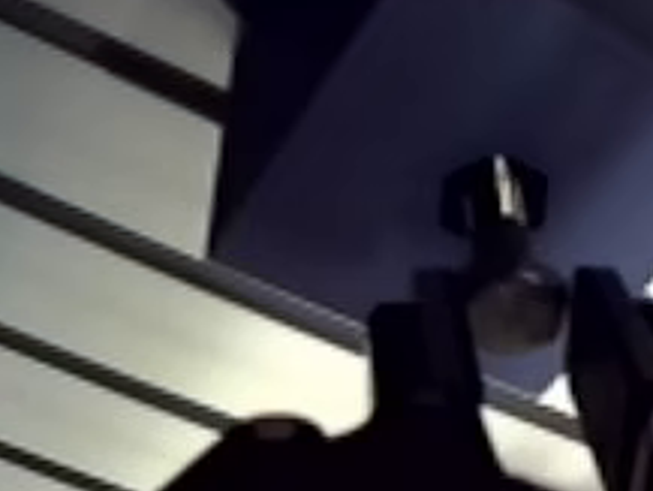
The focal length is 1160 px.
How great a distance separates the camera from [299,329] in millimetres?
317

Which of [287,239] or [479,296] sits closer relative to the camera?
[479,296]

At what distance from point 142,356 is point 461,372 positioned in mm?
191

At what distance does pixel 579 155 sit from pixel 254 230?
0.057 metres

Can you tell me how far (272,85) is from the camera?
0.210 m

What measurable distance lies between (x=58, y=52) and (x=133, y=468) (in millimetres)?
149

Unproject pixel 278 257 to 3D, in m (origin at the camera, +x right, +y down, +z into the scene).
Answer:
(-0.008, 0.002, 0.205)

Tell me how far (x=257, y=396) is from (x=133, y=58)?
0.112 m

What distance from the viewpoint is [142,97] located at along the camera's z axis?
0.878ft

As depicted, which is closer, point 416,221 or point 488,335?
point 488,335

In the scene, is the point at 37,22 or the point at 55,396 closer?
the point at 37,22

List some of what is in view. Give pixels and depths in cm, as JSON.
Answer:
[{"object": "bolt", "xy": [498, 227], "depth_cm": 18.6}]

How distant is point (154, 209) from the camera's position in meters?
0.289

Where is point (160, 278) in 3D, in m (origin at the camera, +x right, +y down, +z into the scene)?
(-0.044, 0.009, 0.305)

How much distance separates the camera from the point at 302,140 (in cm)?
19.0

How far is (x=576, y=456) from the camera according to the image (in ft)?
1.157

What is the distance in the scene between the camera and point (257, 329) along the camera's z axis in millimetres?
317

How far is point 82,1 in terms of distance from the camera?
251mm
